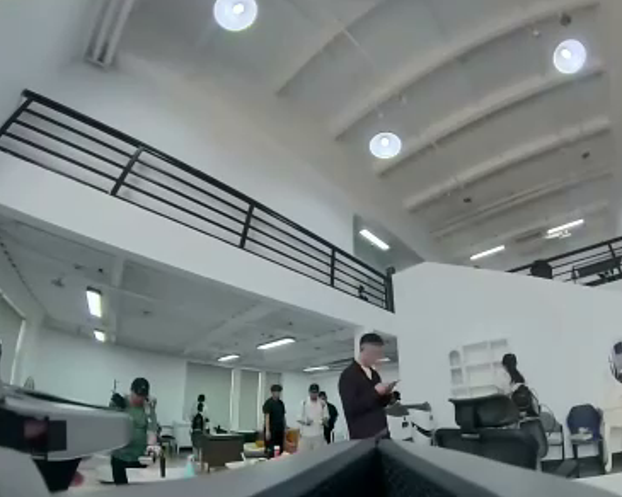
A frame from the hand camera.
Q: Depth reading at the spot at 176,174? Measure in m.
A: Approx. 3.15 m
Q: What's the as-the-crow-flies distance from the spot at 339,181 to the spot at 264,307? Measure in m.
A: Approx. 2.98 m
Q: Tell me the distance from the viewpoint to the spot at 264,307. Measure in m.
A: Approx. 3.61 m
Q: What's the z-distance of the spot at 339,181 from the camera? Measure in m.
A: Approx. 5.23 m
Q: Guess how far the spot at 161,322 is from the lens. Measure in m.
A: Approx. 4.51 m
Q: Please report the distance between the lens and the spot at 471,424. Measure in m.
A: Approx. 0.76 m
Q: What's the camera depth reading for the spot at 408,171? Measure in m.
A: Approx. 5.93 m
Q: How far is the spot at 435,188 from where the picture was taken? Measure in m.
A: Approx. 6.07 m
